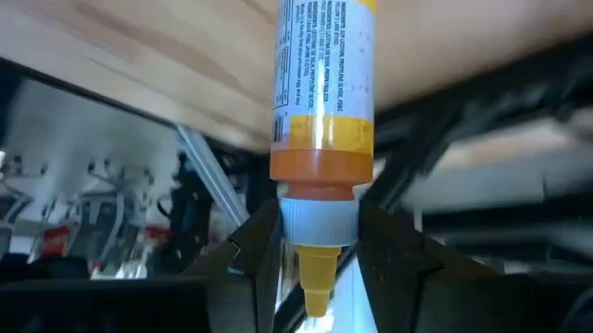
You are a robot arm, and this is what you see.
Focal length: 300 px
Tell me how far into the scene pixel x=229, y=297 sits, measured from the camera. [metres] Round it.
about 0.05 metres
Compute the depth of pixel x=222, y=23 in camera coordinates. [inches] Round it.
about 7 inches
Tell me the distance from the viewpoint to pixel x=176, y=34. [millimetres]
about 195 millimetres
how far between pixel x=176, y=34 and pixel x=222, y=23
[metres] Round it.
about 0.04 metres
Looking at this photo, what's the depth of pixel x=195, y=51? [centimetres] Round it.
about 21 centimetres
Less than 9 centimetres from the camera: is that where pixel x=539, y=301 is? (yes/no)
yes
